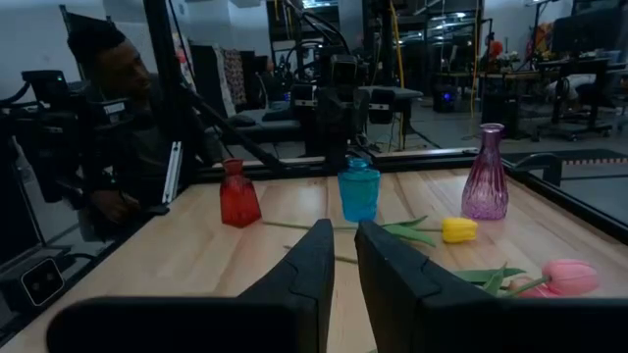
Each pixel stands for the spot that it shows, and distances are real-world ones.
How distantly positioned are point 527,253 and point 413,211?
18.0cm

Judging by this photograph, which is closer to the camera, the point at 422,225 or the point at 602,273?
the point at 602,273

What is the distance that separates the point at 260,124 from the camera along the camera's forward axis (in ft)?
3.782

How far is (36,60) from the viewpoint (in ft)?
8.462

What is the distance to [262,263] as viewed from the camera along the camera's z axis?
0.426 metres

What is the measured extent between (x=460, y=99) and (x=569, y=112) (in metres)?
1.490

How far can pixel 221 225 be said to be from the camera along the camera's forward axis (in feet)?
1.795

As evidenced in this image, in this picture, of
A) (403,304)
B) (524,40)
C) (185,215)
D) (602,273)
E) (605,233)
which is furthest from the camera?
(524,40)

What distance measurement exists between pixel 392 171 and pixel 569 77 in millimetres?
4573

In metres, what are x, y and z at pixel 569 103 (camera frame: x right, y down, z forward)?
(3.247, -0.956, 4.046)

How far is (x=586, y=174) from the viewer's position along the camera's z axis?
9.158 feet

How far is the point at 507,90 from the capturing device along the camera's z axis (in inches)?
174.18

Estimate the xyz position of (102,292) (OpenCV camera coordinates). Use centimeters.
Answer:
(-26.5, 14.2, 38.8)

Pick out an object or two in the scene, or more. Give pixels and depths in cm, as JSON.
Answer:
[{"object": "table", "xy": [294, 206], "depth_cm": 59.8}]

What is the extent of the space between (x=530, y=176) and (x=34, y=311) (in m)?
0.791

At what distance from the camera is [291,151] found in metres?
1.141

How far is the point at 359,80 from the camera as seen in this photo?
598mm

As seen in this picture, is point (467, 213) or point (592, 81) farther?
point (592, 81)
